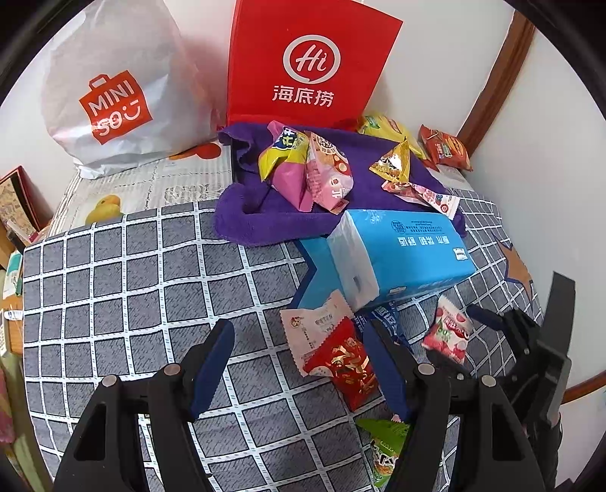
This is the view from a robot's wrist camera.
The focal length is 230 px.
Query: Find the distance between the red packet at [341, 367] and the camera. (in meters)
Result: Around 0.161m
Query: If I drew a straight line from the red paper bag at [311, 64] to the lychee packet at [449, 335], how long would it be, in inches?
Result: Around 15.5in
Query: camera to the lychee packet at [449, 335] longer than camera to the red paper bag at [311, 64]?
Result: No
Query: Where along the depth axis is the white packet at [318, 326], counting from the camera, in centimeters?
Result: Around 18.0cm
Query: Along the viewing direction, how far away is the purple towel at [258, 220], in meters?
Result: Around 0.205m
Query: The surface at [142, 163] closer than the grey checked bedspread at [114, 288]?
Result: No
